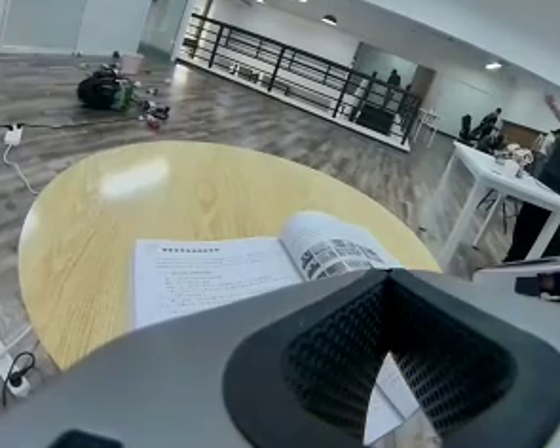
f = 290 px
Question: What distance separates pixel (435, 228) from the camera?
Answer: 88.0in or so.

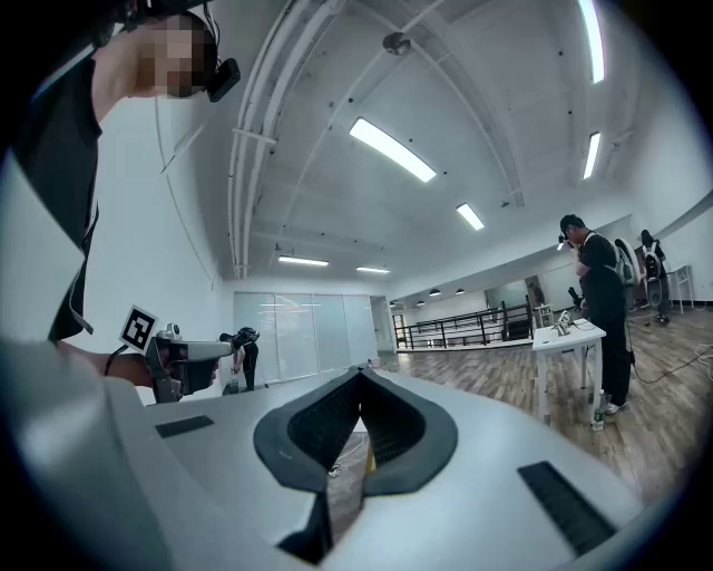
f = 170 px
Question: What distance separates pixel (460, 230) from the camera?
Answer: 181.1in or so.

